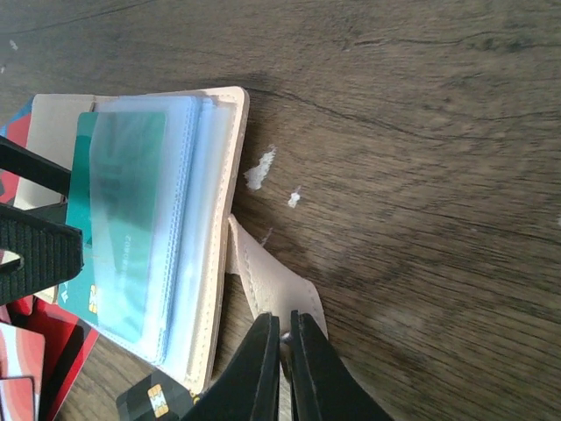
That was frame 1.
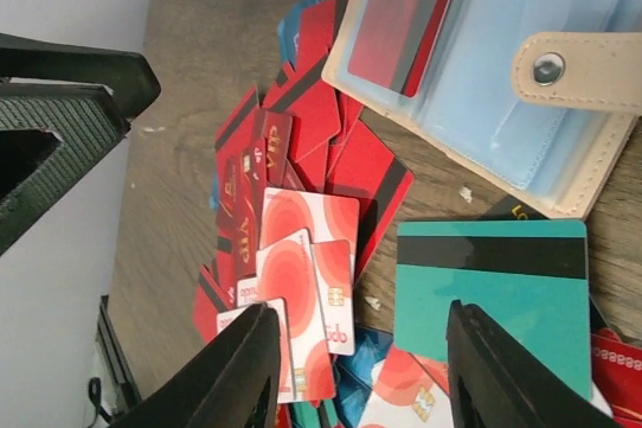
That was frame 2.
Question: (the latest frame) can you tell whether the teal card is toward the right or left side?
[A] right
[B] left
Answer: [A]

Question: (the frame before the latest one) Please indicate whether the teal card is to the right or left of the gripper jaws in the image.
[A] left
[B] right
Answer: [A]

